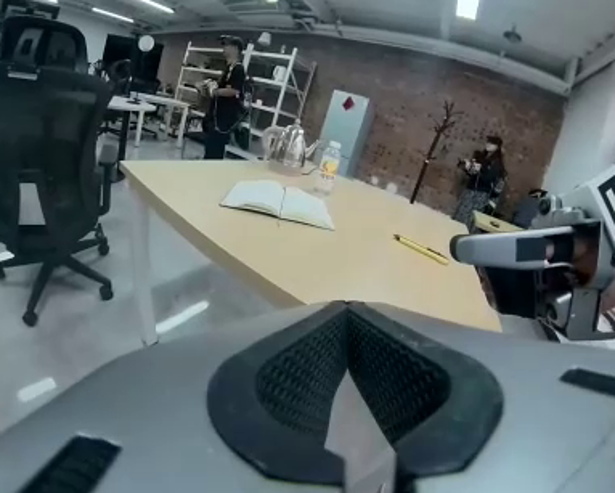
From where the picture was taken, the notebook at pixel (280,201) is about 2.1 feet away.
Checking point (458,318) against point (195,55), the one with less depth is point (458,318).
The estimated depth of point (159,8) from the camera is 10.1 feet.
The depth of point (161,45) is 9.8 feet.
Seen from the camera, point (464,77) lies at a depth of 7.6 feet.
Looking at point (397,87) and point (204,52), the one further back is point (204,52).
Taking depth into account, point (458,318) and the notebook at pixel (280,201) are 1.6 feet apart.
